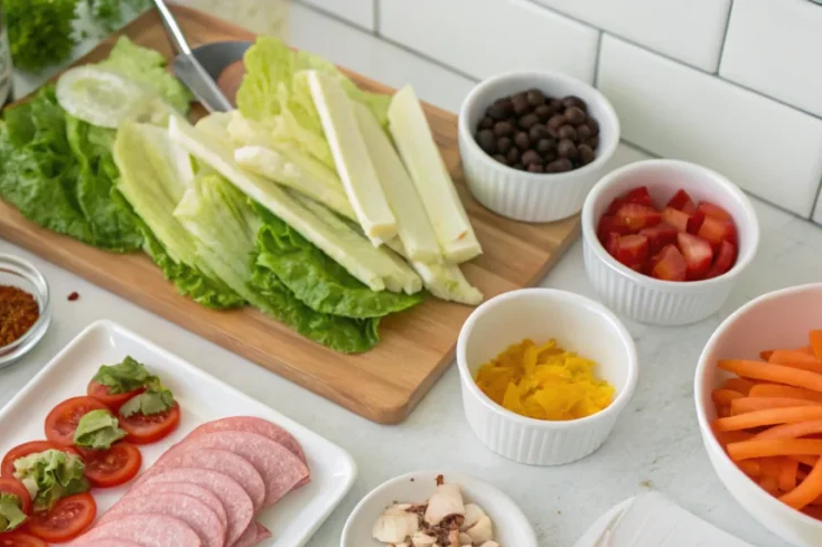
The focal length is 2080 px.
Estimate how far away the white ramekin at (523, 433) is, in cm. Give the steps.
Opposite edges: (459, 372), (639, 372)
True span ~ 9.6 cm
Span in the image = 639 - 459 = 180 px
Distance = focal length * true span / span in the image = 2080 * 9.6 / 180 = 110.9 cm
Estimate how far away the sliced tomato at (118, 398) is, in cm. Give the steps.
Opposite edges: (87, 386), (142, 392)
True span ~ 3.0 cm
Span in the image = sqrt((142 - 87)**2 + (392 - 386)**2) = 55 px
Distance = focal length * true span / span in the image = 2080 * 3.0 / 55 = 113.5 cm
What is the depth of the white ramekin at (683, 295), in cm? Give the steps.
Opposite edges: (582, 240), (760, 240)
True span ~ 9.8 cm
Span in the image = 760 - 582 = 178 px
Distance = focal length * true span / span in the image = 2080 * 9.8 / 178 = 114.5 cm
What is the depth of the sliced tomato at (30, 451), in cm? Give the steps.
Opposite edges: (0, 474), (71, 448)
True span ~ 4.1 cm
Span in the image = sqrt((71 - 0)**2 + (474 - 448)**2) = 76 px
Distance = focal length * true span / span in the image = 2080 * 4.1 / 76 = 112.2 cm
